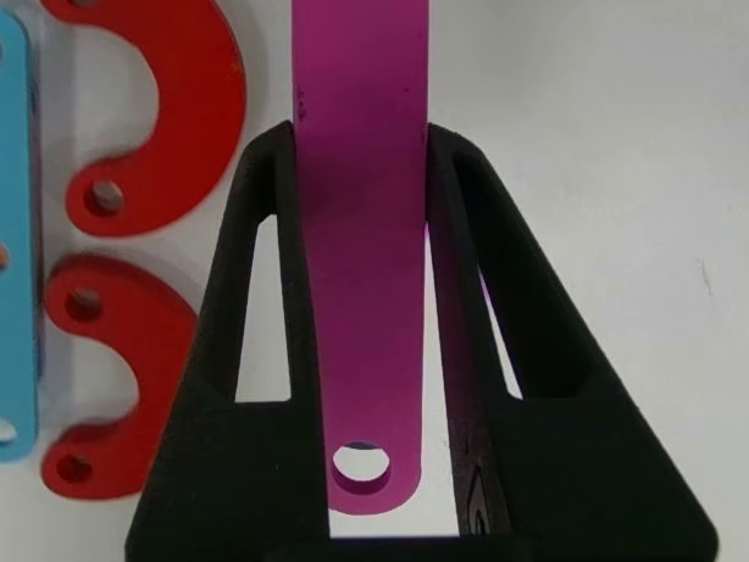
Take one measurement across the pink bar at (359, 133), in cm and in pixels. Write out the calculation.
Actual size ≈ 2.1 cm
Endpoints: (294, 133), (427, 133)
Apparent size = 427 - 294 = 133 px
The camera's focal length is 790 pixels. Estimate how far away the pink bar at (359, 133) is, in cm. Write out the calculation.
Distance = focal length × actual size / apparent size = 790 × 2.1 / 133 = 12.5 cm
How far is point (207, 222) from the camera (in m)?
0.201
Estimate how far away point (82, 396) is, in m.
0.216
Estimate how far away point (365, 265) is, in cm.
12.9
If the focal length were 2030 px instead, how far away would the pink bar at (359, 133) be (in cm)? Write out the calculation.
Distance = focal length × actual size / apparent size = 2030 × 2.1 / 133 = 32.1 cm
